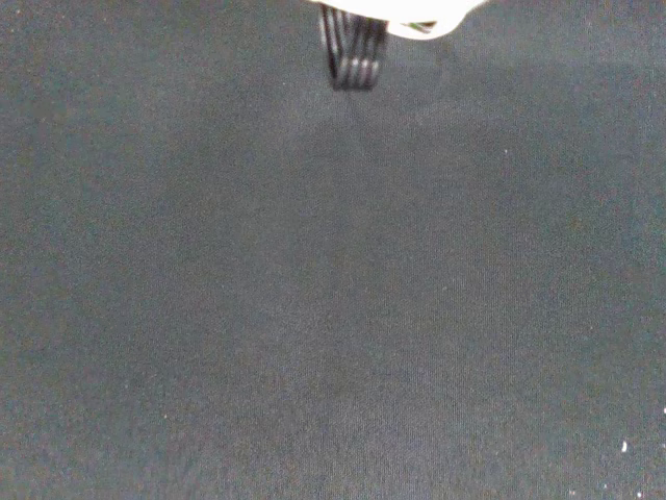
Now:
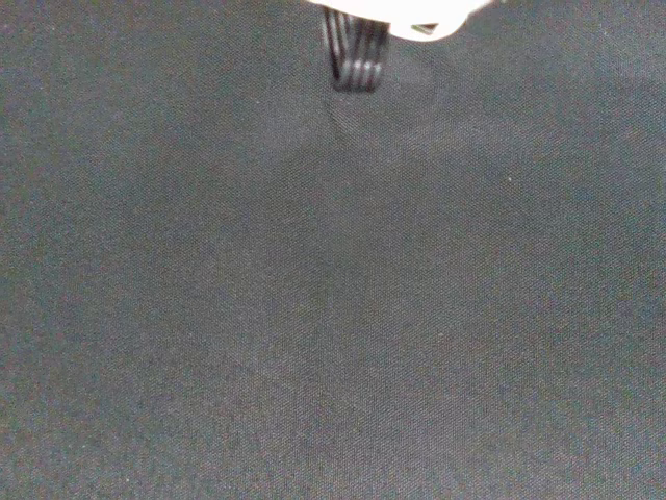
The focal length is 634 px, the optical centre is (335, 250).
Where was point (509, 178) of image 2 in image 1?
[505, 150]
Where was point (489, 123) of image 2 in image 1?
[487, 102]
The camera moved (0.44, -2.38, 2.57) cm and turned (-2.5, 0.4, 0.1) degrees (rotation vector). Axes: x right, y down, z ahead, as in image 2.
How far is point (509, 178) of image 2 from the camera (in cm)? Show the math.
In image 1: (505, 150)
Lens distortion: small
Without the rotation = (505, 150) rotated by (2.5, -0.4, -0.1) degrees = (501, 121)
Disparity in y = 121 - 178 = -57 px
Pixels from centre = 121 - 250 = -129 px
Depth = (focal length * move down - pixels from centre * move ahead) / disparity = (634 * (-2.38) - (-129) * 2.57) / (-57) = (-1508.92 - (-331.53)) / (-57) = -1177.39 / (-57) = 20.7 cm
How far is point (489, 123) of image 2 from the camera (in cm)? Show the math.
In image 1: (487, 102)
Lens distortion: small
Without the rotation = (487, 102) rotated by (2.5, -0.4, -0.1) degrees = (484, 73)
Disparity in y = 73 - 123 = -50 px
Pixels from centre = 73 - 250 = -177 px
Depth = (focal length * move down - pixels from centre * move ahead) / disparity = (634 * (-2.38) - (-177) * 2.57) / (-50) = (-1508.92 - (-454.89)) / (-50) = -1054.03 / (-50) = 21.1 cm
